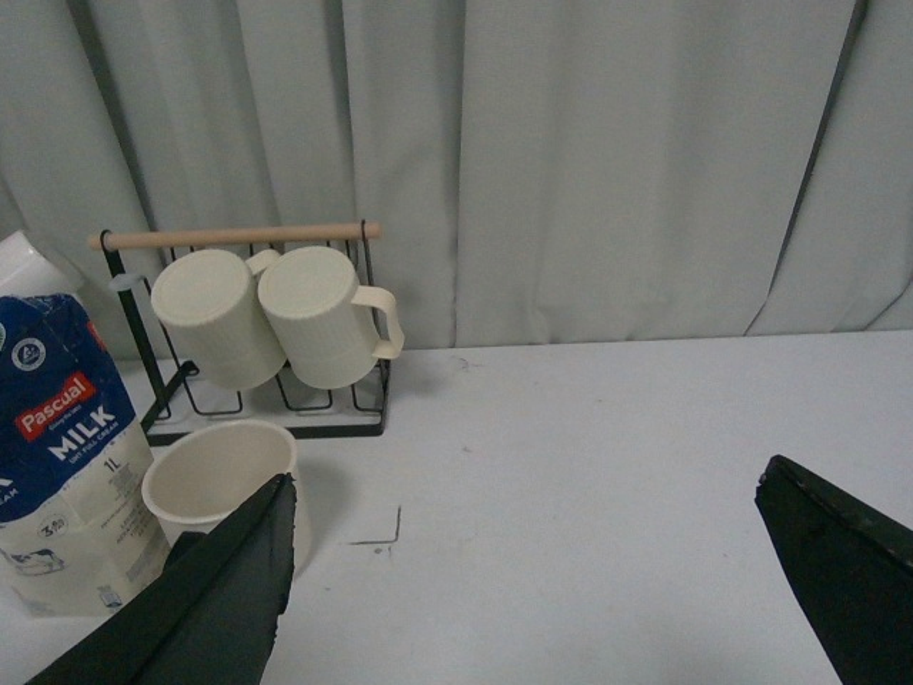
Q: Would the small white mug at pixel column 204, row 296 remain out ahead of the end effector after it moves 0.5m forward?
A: nope
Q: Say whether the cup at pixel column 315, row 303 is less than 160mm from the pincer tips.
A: nope
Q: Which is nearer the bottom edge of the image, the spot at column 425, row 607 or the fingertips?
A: the spot at column 425, row 607
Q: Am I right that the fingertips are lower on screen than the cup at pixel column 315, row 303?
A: yep
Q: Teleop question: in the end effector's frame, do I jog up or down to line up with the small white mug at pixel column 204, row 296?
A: down
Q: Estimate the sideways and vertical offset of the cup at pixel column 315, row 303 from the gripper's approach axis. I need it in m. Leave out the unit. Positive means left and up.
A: 0.112, -0.110
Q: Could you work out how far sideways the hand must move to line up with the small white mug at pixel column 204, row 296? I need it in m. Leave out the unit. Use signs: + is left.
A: 0.196
